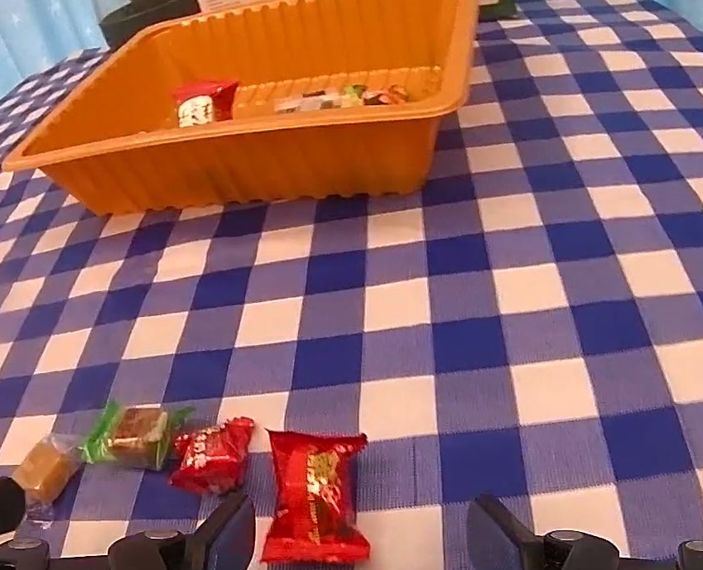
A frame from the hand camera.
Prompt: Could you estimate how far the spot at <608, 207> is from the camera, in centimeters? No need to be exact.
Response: 28 centimeters

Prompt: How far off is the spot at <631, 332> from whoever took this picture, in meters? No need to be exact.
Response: 0.22 meters

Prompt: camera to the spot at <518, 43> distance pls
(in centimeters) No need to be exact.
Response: 45 centimeters

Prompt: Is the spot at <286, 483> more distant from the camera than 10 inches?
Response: No

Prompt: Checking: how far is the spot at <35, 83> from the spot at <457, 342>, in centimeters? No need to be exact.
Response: 77 centimeters

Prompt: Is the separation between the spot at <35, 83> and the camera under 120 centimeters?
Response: Yes

